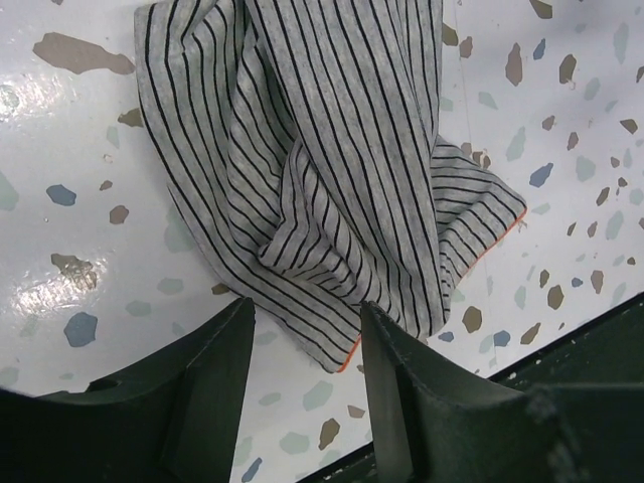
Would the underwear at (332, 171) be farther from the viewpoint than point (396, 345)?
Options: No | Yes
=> Yes
